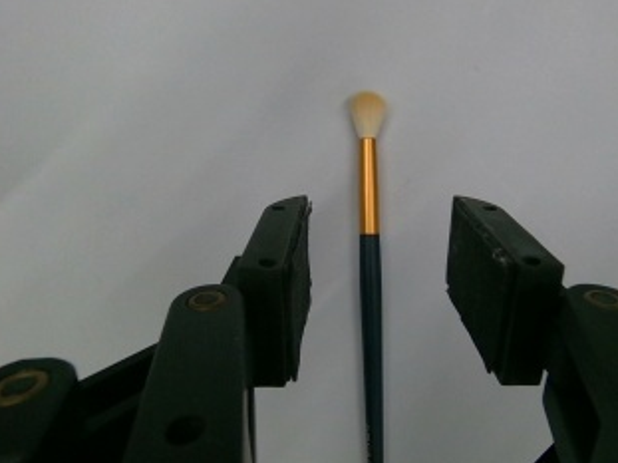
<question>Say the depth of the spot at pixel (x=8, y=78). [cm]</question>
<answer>about 16.7 centimeters</answer>
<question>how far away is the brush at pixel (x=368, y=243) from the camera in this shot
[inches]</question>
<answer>about 6.1 inches</answer>
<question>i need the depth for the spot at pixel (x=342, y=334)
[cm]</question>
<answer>about 16.3 centimeters</answer>
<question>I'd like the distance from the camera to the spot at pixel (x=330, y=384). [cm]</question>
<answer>about 16.3 centimeters</answer>
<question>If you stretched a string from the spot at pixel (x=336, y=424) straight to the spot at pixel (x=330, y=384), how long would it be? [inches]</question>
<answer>about 0.6 inches</answer>
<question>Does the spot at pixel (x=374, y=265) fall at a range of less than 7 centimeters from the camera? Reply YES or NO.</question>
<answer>NO</answer>
